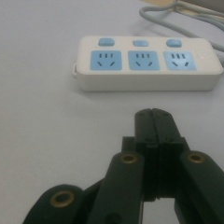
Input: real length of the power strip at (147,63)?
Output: 164 millimeters
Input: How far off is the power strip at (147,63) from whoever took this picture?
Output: 228 millimeters
